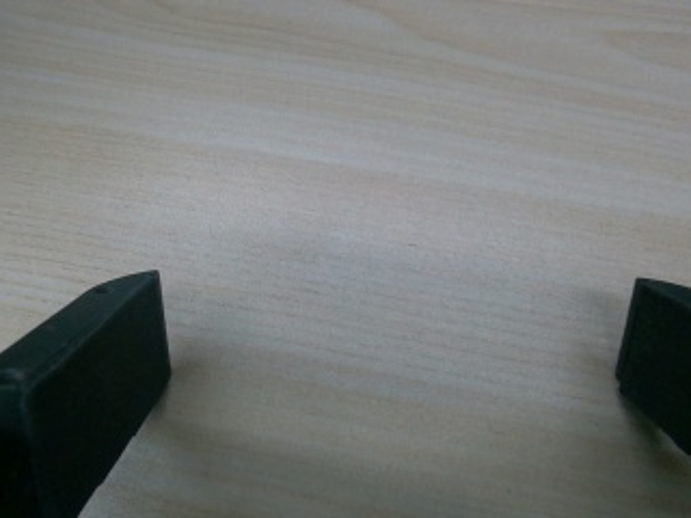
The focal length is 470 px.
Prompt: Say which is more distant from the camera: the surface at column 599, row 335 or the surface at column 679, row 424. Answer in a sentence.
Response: Depth comparison of the surface at column 599, row 335 and the surface at column 679, row 424: the farther is the surface at column 599, row 335.

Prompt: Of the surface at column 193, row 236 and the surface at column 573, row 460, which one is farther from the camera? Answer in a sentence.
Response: Of the surface at column 573, row 460 and the surface at column 193, row 236, the more remote from the camera is the surface at column 193, row 236.

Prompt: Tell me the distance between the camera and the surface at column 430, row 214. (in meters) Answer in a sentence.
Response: The z-distance from the camera to the surface at column 430, row 214 is 0.161 m.

